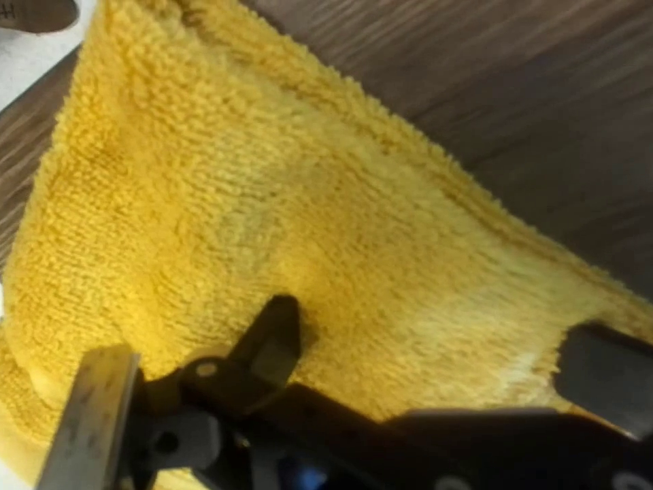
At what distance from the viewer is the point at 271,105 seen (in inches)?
4.84

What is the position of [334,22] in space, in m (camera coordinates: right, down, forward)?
(0.002, -0.053, 0.118)

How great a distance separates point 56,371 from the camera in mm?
167

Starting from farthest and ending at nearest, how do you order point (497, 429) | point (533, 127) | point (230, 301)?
point (230, 301) → point (533, 127) → point (497, 429)

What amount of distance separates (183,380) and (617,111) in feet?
0.373

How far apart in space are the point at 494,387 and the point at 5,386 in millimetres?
163

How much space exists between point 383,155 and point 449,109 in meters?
0.020

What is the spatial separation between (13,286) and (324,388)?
4.56 inches

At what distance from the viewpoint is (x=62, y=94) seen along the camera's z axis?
0.143 meters

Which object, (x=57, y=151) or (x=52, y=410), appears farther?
(x=52, y=410)

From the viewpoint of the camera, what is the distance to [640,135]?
11.4 cm

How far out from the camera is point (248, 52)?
0.408ft

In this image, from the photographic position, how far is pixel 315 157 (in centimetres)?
12.6

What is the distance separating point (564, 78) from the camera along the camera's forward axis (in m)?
0.113

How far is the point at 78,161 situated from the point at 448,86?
0.102 metres

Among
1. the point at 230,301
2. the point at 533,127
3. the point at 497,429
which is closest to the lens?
the point at 497,429

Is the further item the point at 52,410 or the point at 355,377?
the point at 52,410

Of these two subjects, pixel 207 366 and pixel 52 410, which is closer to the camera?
pixel 207 366

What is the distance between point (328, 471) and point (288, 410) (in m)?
0.020

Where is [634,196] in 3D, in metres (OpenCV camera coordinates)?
(0.076, -0.012, 0.120)

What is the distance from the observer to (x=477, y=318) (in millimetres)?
131

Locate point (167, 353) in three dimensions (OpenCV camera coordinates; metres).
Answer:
(-0.050, 0.034, 0.158)

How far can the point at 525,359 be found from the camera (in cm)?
13.6
